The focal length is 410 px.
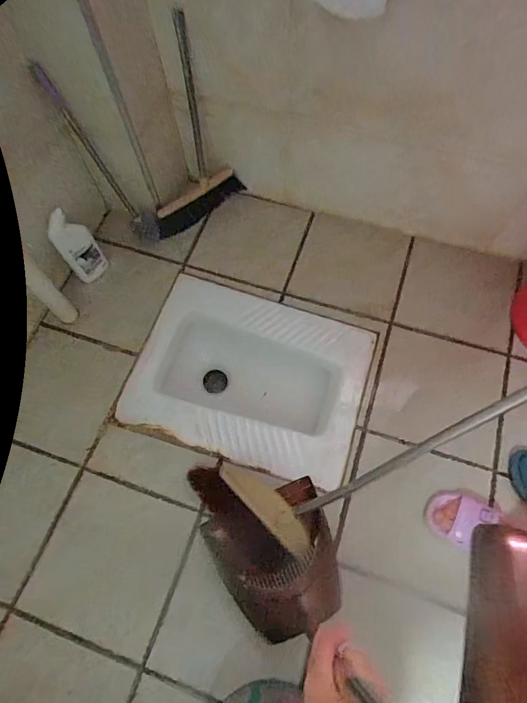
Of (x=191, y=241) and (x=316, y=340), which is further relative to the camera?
(x=191, y=241)

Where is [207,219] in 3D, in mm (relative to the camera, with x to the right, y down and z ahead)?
(-176, -411, 1273)

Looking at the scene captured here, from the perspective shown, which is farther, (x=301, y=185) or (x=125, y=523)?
(x=301, y=185)

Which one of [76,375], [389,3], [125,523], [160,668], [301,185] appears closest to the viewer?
[389,3]

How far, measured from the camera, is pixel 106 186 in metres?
1.154

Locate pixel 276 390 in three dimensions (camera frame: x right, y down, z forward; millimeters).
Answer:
(36, 114, 1185)

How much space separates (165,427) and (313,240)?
68.9 centimetres

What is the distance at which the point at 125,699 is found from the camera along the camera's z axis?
0.786 metres

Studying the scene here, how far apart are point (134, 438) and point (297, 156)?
0.899m

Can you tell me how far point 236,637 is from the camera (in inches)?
32.83

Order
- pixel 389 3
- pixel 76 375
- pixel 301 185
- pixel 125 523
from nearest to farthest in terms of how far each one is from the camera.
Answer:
1. pixel 389 3
2. pixel 125 523
3. pixel 76 375
4. pixel 301 185

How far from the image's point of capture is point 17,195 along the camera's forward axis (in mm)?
1120

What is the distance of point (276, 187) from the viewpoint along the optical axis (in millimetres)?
1294

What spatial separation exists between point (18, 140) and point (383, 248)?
3.380 feet

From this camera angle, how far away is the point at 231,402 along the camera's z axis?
121.0cm

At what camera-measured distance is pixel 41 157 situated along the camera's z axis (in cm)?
107.0

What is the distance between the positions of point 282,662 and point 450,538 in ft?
1.385

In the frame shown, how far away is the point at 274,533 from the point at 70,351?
27.92 inches

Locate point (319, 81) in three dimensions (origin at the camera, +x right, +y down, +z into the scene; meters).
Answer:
(0.132, -0.633, 0.959)

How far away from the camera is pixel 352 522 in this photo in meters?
0.907

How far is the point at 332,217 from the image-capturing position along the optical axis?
1223 millimetres

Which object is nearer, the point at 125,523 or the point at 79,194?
the point at 125,523

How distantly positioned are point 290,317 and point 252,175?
0.483 metres
